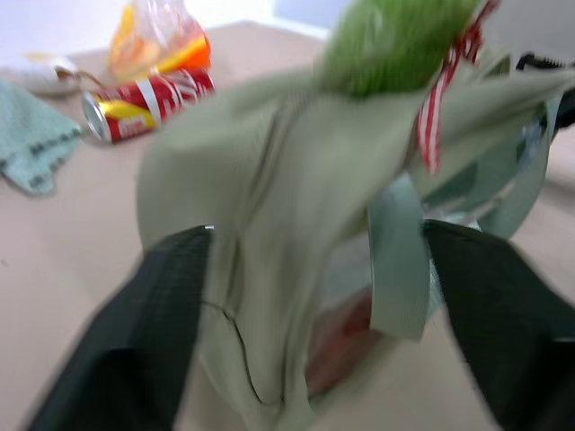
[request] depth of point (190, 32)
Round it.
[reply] About 39cm.
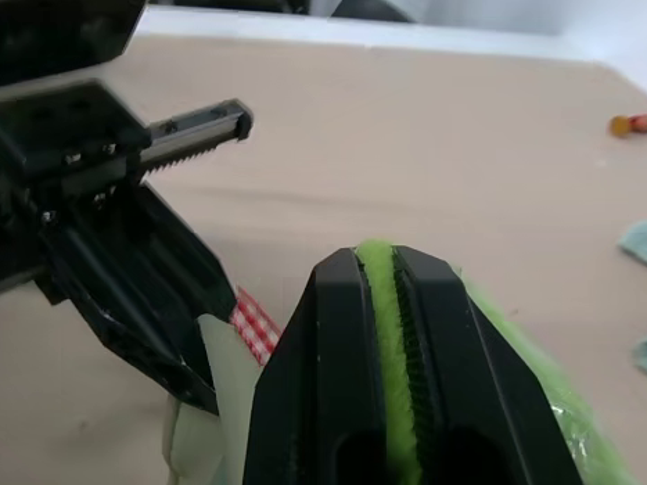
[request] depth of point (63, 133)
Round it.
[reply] About 15cm.
